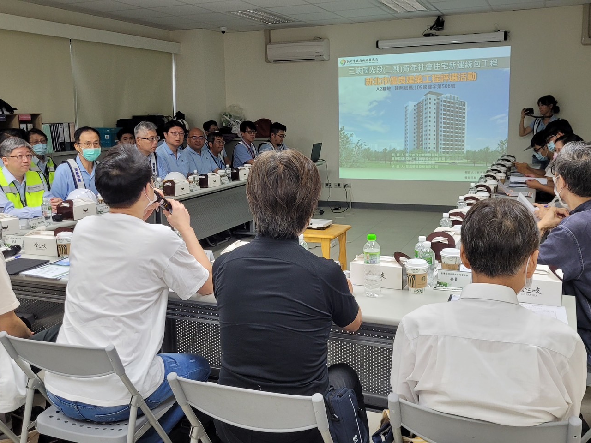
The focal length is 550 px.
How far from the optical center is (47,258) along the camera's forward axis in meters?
2.76

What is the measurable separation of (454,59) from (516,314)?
23.9 ft

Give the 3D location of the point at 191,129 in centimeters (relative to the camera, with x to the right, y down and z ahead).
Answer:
(-123, -109, 657)

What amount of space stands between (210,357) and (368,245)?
1.02 meters

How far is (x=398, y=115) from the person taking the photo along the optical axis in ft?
27.4

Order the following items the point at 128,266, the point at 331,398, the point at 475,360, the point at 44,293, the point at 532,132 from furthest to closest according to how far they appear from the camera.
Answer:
the point at 532,132, the point at 44,293, the point at 128,266, the point at 331,398, the point at 475,360

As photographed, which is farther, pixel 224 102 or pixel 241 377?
pixel 224 102

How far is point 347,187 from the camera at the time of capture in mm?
8795

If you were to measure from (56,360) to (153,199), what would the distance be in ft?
2.29

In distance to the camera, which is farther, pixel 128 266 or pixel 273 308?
pixel 128 266

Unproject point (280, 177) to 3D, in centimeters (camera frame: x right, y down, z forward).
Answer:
(-4, -13, 158)

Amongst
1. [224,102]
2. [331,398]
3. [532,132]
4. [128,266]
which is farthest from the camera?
[224,102]

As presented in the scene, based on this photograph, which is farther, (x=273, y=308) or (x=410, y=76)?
(x=410, y=76)

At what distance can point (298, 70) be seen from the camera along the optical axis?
870cm

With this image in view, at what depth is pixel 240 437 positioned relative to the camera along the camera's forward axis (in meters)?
1.52

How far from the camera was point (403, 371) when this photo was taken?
1328 mm

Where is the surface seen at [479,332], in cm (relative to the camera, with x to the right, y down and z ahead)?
(41, 24, 120)

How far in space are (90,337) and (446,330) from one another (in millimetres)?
1121

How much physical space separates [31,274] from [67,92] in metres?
5.16

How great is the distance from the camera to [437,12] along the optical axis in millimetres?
7398

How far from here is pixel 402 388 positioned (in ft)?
4.44

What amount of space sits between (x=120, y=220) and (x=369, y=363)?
4.02 feet

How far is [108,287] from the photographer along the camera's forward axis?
174 centimetres
